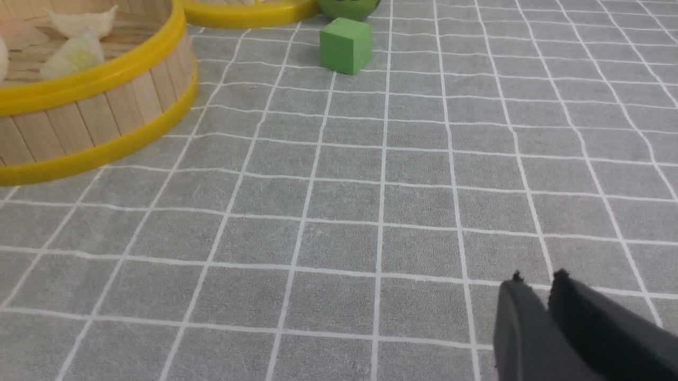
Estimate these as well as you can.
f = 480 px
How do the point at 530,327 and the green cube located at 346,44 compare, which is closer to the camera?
The point at 530,327.

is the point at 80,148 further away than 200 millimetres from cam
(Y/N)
Y.

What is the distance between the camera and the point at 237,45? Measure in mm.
About 483 millimetres.

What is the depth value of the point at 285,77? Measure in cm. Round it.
About 44 centimetres.

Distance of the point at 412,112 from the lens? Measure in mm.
About 399 millimetres.

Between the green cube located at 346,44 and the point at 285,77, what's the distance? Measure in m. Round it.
About 0.06 metres.

